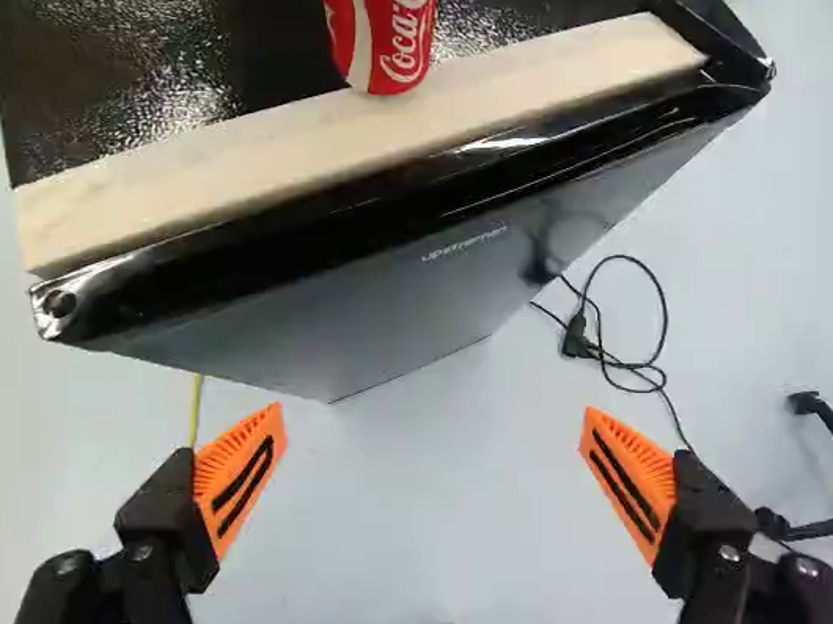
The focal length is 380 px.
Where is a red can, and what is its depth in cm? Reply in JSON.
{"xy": [381, 13], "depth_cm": 17.1}
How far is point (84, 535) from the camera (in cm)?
79.6
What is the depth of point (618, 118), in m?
0.250
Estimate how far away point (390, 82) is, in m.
0.209
